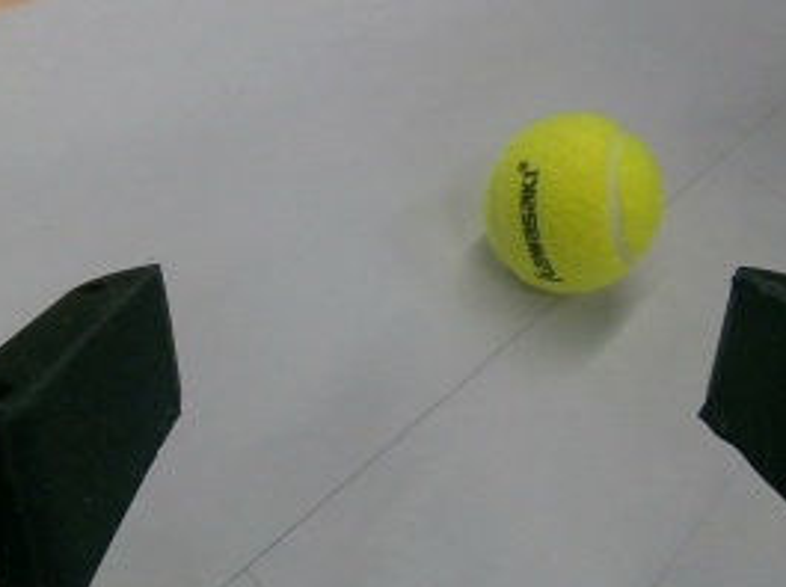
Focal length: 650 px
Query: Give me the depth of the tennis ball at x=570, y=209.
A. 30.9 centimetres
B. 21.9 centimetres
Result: B
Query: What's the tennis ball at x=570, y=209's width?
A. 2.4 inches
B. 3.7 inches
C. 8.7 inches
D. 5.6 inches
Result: A
